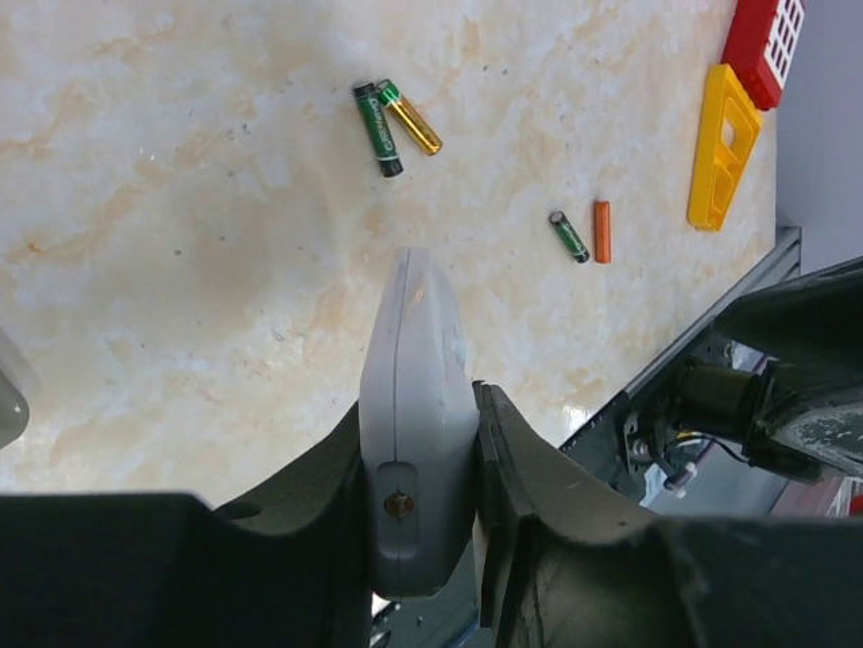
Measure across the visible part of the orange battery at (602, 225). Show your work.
Actual span ≈ 4.2 cm
Endpoints: (602, 201), (602, 262)
Span in pixels = 262 - 201 = 61 px
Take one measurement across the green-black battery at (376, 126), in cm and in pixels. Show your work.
Actual span ≈ 4.3 cm
Endpoints: (362, 84), (393, 176)
Span in pixels = √((393 - 362)² + (176 - 84)²) = 97 px
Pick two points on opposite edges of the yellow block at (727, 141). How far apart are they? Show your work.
Actual span ≈ 12.7 cm
Endpoints: (715, 230), (737, 78)
Span in pixels = √((737 - 715)² + (230 - 78)²) = 154 px
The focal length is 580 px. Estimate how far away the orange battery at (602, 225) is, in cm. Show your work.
Distance = focal length × actual span / span in pixels = 580 × 4.2 / 61 = 39.9 cm
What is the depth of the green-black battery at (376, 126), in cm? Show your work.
Distance = focal length × actual span / span in pixels = 580 × 4.3 / 97 = 25.7 cm
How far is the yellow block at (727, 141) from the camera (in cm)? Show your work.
Distance = focal length × actual span / span in pixels = 580 × 12.7 / 154 = 47.8 cm
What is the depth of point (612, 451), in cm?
47.5
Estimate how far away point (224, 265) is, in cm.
23.8
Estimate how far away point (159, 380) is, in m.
0.228
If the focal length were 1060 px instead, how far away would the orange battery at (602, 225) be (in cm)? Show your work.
Distance = focal length × actual span / span in pixels = 1060 × 4.2 / 61 = 73.0 cm
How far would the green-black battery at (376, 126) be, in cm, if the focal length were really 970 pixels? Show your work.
Distance = focal length × actual span / span in pixels = 970 × 4.3 / 97 = 43.0 cm
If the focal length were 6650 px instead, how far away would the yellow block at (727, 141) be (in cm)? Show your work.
Distance = focal length × actual span / span in pixels = 6650 × 12.7 / 154 = 548.4 cm
